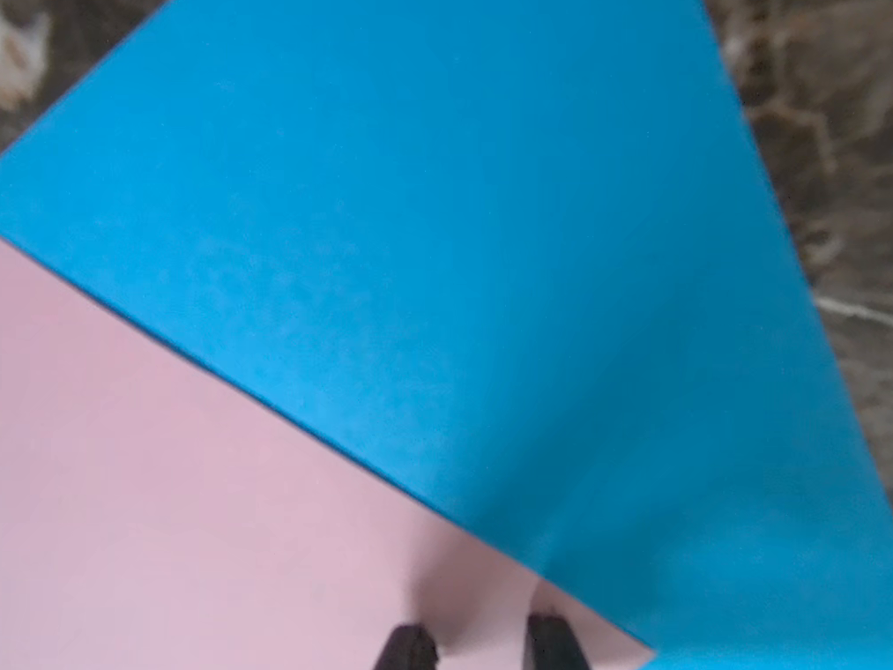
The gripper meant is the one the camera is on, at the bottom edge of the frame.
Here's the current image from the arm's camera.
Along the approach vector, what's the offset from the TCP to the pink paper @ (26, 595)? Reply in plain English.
The fingertips would draw level with the pink paper @ (26, 595) after a forward move of 1.0 centimetres.
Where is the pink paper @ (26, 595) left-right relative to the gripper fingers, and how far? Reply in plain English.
The left/right displacement of the pink paper @ (26, 595) relative to the tool tip is 8.0 centimetres to the left.
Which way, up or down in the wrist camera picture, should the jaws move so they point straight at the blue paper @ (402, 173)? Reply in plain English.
In the camera picture, the jaws need to travel toward the blue paper @ (402, 173) by going up.
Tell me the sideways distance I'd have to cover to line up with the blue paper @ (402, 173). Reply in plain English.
To line the gripper up with the blue paper @ (402, 173), it needs to move 0.9 centimetres to the left.
